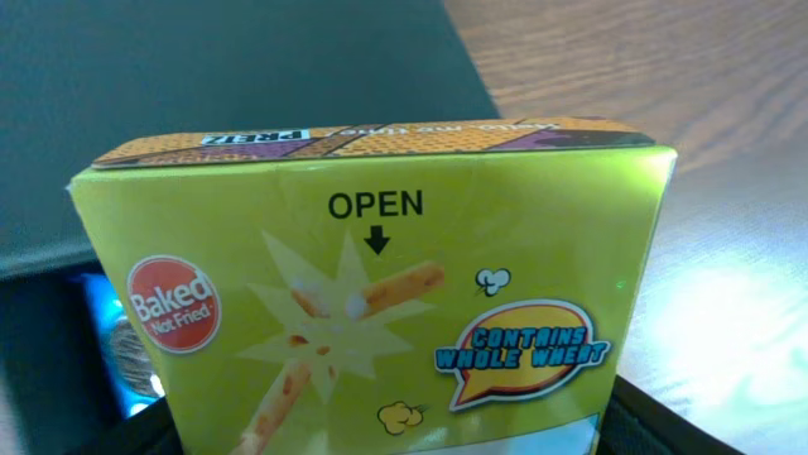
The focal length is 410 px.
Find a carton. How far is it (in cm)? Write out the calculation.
Position in the image: (374, 273)
Edges: (117, 290), (637, 284)
Span in the image = sqrt((637 - 117)**2 + (290 - 284)**2) = 520 px
True span ~ 7.3 cm
Distance = focal length * true span / span in the image = 410 * 7.3 / 520 = 5.8 cm
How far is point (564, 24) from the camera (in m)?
0.277
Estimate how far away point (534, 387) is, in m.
0.065
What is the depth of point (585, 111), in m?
0.284
